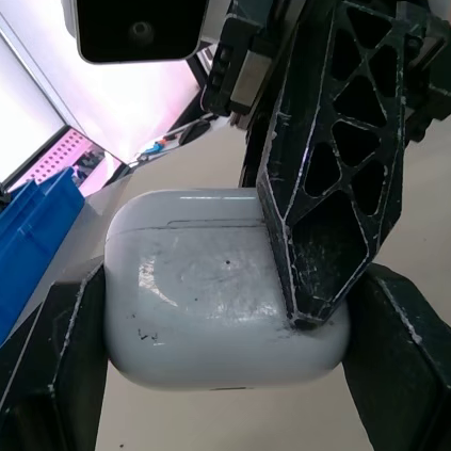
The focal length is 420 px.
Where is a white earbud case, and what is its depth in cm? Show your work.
Location: (198, 302)
Edge pixels: (227, 189), (227, 388)
Apparent span = 388 - 189 = 199 px
Actual span ≈ 4.1 cm
Depth = focal length · actual span / apparent span = 420 · 4.1 / 199 = 8.7 cm
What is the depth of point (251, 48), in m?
0.105
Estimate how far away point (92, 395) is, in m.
0.077
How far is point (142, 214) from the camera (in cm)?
8.9
